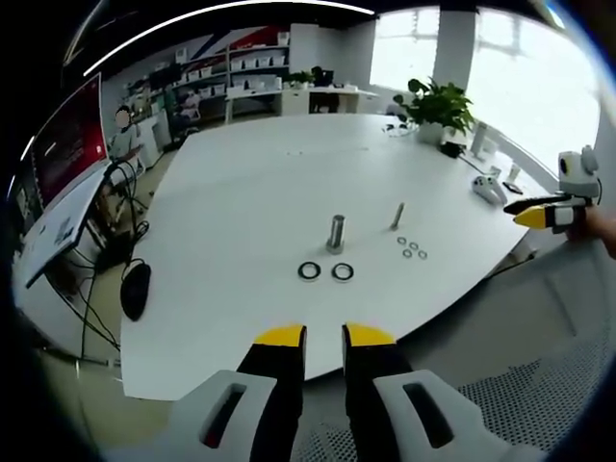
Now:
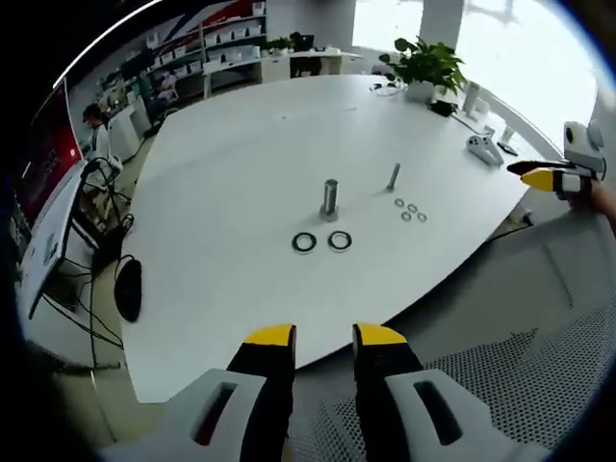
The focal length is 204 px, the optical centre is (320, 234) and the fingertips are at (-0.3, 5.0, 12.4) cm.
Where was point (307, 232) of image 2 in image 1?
[313, 262]
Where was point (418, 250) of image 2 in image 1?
[416, 285]
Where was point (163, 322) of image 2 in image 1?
[164, 327]
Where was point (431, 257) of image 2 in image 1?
[429, 292]
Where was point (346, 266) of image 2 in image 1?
[348, 295]
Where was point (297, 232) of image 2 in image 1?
[304, 261]
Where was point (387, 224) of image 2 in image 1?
[389, 260]
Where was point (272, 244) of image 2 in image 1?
[279, 270]
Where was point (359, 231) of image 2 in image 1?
[362, 265]
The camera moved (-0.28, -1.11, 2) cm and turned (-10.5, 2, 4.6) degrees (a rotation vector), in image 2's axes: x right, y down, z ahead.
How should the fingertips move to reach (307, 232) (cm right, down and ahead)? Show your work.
Match in image 1: (313, 262)
Lens distortion: small
Without the rotation = (313, 262) rotated by (10.5, -2, -4.6) degrees = (307, 225)
Disparity in y = 225 − 232 = -7 px, too small to triangulate
Estimated depth ≈ 31.1 cm
Right of the camera = (x − centre x) × depth ÷ focal length = (307 − 320) × 31.1 ÷ 204 = -2.0 cm
Down from the camera = (y − centre y) × depth ÷ focal length = (232 − 234) × 31.1 ÷ 204 = -0.3 cm
Offset = (right, down, depth) − fingertips = (-2.0, -0.3, 31.1) − (-0.3, 5.0, 12.4) = (-1.7, -5.3, 18.7) cm
If I closed now, would that point be between the fingertips? no
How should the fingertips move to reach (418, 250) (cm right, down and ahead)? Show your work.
Match in image 1: (416, 285)
Lens distortion: too large to triangulate
Estimated depth ≈ 29.5 cm
Right of the camera ≈ 15.4 cm
Down from the camera ≈ 2.5 cm
Offset = (right, down, depth) − fingertips = (15.4, 2.5, 29.5) − (-0.3, 5.0, 12.4) = (15.7, -2.5, 17.1) cm
If I closed now, would that point be between the fingertips? no
